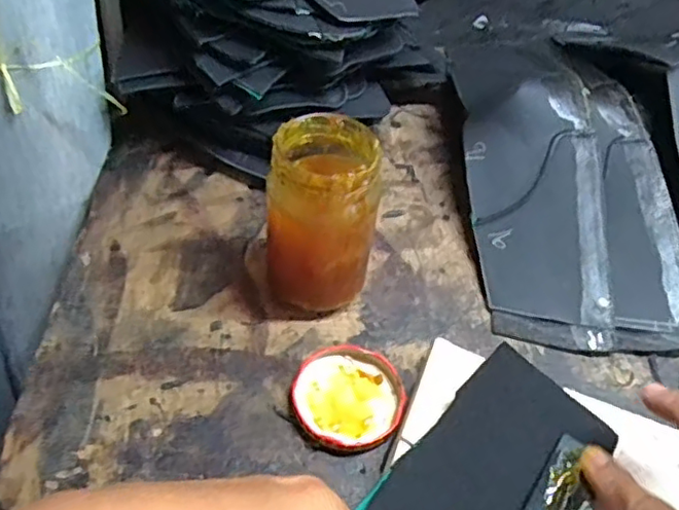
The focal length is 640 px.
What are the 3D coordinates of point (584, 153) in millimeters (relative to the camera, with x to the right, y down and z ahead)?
(164, -68, 426)

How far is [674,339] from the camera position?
1.258 ft

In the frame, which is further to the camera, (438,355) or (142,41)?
(142,41)

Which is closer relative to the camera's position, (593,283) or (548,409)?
(548,409)

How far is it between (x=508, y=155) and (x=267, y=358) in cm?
21.3

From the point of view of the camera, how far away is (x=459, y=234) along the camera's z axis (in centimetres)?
44.2

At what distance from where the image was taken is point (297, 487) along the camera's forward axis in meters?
0.196

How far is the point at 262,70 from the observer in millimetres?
432

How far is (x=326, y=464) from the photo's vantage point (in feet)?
1.067

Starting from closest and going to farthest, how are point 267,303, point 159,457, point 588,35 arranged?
point 159,457 < point 267,303 < point 588,35

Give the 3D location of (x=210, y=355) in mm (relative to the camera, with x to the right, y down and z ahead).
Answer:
(-73, 57, 361)

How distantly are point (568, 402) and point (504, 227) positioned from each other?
13.3 centimetres

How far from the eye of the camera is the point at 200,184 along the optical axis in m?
0.453

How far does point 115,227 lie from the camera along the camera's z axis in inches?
16.52

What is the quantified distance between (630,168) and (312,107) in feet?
0.736

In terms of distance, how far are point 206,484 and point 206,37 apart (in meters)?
0.319

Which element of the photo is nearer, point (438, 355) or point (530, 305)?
point (438, 355)

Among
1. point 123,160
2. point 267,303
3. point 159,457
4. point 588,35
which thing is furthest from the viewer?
point 588,35

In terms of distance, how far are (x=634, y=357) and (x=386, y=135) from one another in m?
0.245

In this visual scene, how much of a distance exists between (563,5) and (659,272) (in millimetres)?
343

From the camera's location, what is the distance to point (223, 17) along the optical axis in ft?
1.397

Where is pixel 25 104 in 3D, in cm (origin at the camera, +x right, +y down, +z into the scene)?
(-19.5, -9.4, 39.6)

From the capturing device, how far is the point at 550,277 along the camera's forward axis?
1.313 ft
